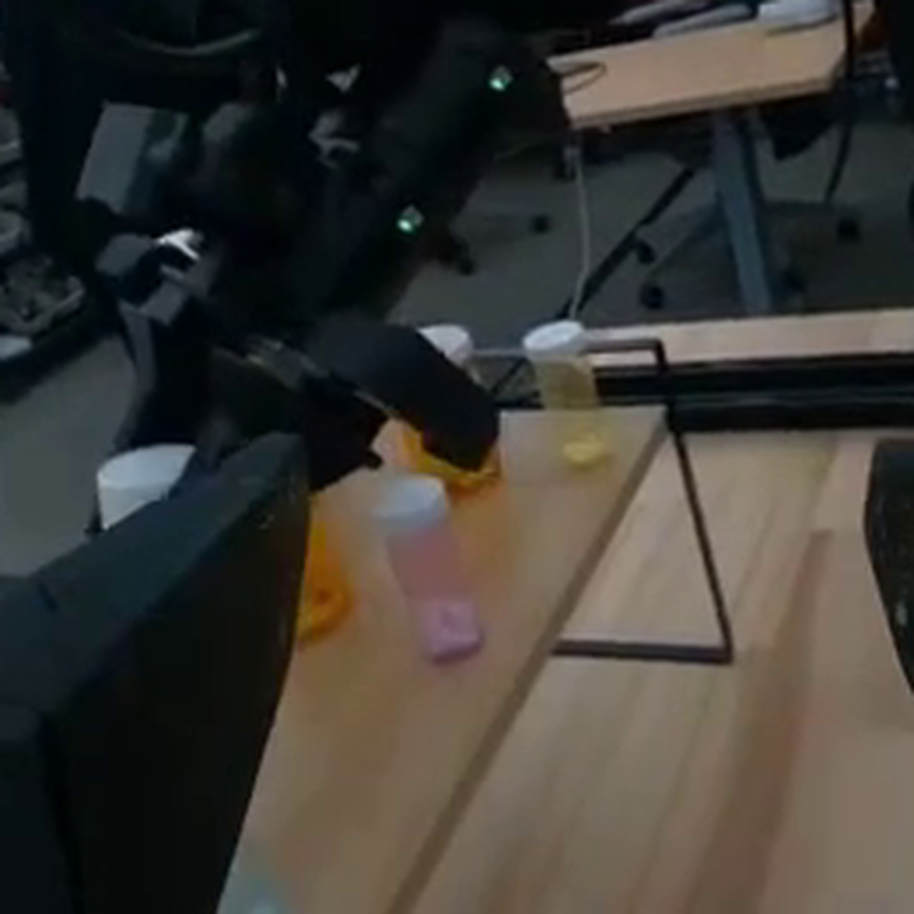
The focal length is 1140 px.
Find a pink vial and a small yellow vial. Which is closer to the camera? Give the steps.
Pink vial: pixel (411, 513), depth ≈ 37.8 cm
Small yellow vial: pixel (558, 341), depth ≈ 48.2 cm
Comparison: 37.8 < 48.2
Answer: pink vial
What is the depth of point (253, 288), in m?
0.357
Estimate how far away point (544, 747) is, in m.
0.558
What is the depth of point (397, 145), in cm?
36.3
